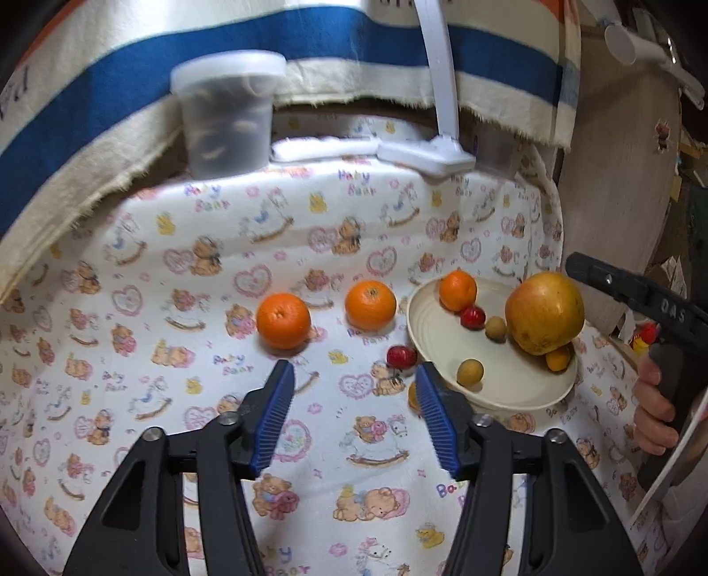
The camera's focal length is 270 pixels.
Prompt: the small orange fruit located at (283,314), width
Report lengths in millimetres. Roughly is fine. Answer in JSON.
Response: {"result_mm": 48}

Prompt: What depth would a depth sensor at the camera report for the dark red fruit located at (473,317) (millimetres)? Roughly is fine. Answer in JSON.
Response: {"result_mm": 264}

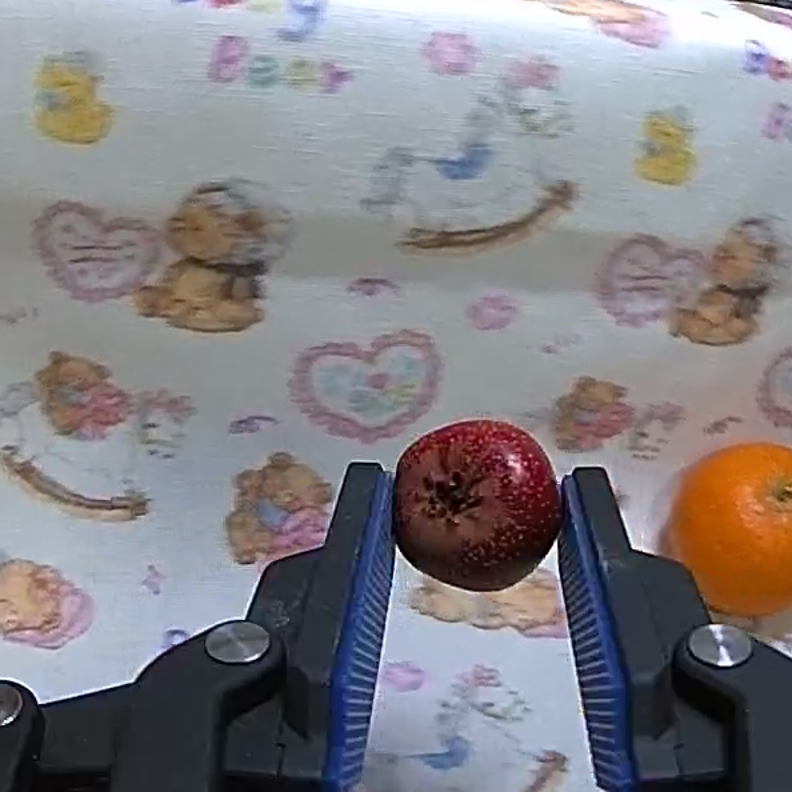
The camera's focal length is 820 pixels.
Prompt: the small dark red fruit located at (474,503), width
Report lengths in millimetres. Roughly is fine. Answer in JSON.
Response: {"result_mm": 24}

Prompt: What depth would a depth sensor at the camera report for the small dark red fruit located at (474,503) (millimetres)? Roughly is fine. Answer in JSON.
Response: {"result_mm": 114}

